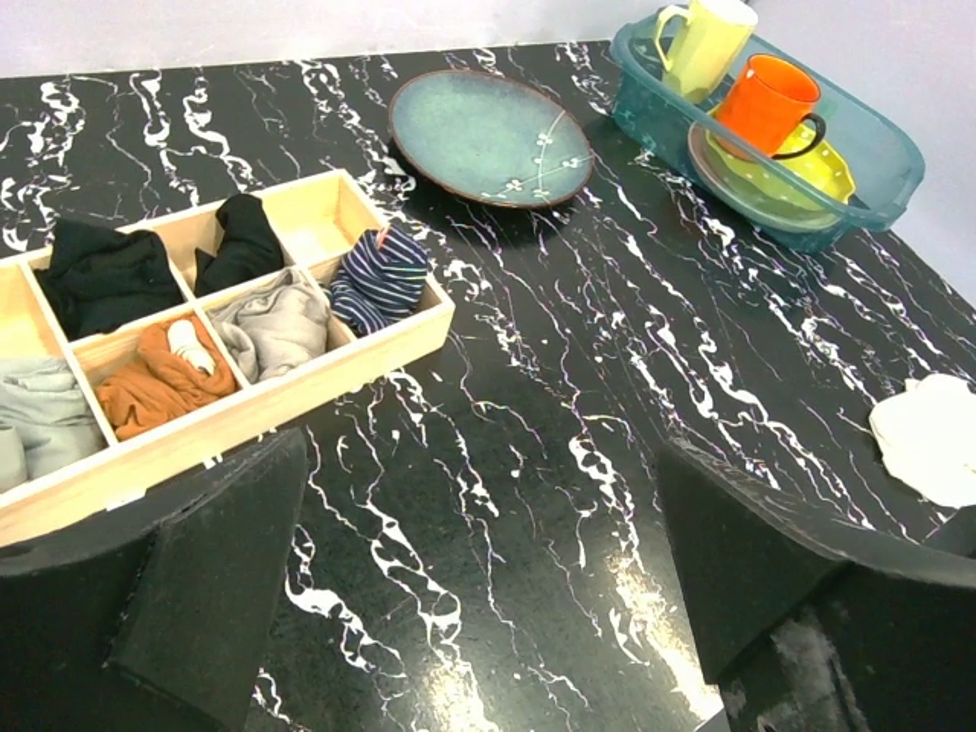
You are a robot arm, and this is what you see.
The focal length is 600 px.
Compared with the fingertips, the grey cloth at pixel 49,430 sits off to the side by 9.7in to the left.
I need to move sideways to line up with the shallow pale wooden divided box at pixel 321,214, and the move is 5.6in to the left.
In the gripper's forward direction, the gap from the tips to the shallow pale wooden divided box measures 13.3in.
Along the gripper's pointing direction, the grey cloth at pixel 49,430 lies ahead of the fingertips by 4.2in.
